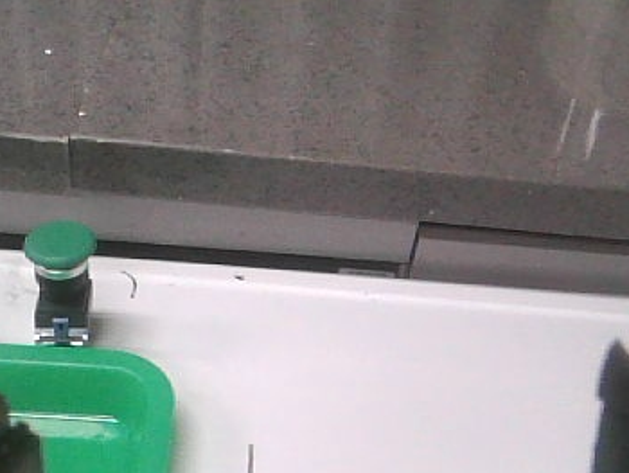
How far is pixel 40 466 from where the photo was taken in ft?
0.39

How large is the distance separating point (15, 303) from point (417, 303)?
0.26m

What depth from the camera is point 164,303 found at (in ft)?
1.85

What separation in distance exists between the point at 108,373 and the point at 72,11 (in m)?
0.32

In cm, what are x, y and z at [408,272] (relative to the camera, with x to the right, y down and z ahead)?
(6.6, 2.5, 61.8)

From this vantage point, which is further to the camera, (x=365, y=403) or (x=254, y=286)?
(x=254, y=286)

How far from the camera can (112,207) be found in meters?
0.57

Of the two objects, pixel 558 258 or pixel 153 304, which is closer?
pixel 153 304

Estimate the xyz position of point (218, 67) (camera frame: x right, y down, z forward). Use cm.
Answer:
(-6.9, -12.1, 62.6)

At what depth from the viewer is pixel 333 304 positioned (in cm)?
58.3

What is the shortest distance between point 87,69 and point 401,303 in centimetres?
26.7

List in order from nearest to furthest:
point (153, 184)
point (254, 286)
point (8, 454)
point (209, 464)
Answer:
point (8, 454), point (209, 464), point (153, 184), point (254, 286)

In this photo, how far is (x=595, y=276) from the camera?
62.2 centimetres

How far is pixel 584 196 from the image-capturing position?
565 millimetres

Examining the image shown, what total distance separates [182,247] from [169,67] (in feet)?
0.42

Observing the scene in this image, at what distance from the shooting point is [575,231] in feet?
1.91

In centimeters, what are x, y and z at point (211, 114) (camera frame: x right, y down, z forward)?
(-6.8, -8.0, 57.4)

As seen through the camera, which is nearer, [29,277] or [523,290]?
[29,277]

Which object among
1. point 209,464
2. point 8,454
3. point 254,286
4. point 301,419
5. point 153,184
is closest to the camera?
point 8,454

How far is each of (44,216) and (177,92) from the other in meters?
0.12

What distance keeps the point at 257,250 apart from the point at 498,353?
6.83 inches

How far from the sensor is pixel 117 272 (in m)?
0.58

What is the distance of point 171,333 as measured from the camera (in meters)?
0.54
